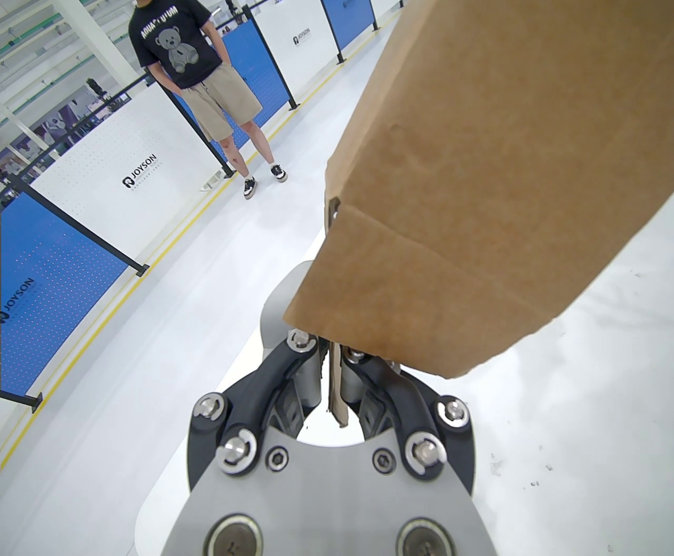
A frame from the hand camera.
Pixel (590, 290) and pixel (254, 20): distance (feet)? 12.9 feet
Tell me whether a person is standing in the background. Yes, a person is standing near the barriers in the background.
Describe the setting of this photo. It is a bright indoor space with a pale floor, a yellow floor line and a row of blue and white barrier panels.
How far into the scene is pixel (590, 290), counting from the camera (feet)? 1.0 feet
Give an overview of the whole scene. A grey and black gripper is holding a brown, paper-like object that fills much of the upper right. Behind it, a person in a dark bear T-shirt and beige shorts stands beside blue and white panels marked JOYSON. A yellow line runs along the pale floor next to the panels.
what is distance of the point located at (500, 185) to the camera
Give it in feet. 0.2 feet
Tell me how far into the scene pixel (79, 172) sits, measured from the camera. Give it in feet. 6.0 feet
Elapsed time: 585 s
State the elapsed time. The elapsed time is 585 s.
